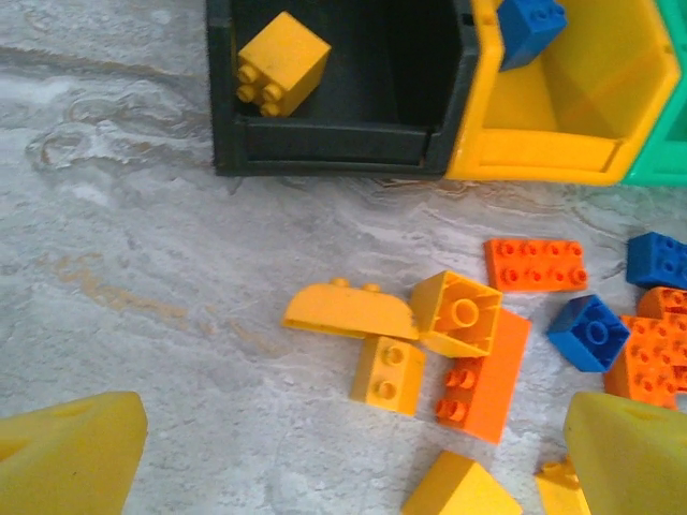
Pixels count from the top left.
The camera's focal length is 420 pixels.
Q1. Which way do you shift the gripper sideways to widen the gap between it and the black bin at (x=323, y=150)?
A1. Right

Q2. How should the gripper move laterally to back off from the yellow bricks: to the right or to the left?
A2. Left

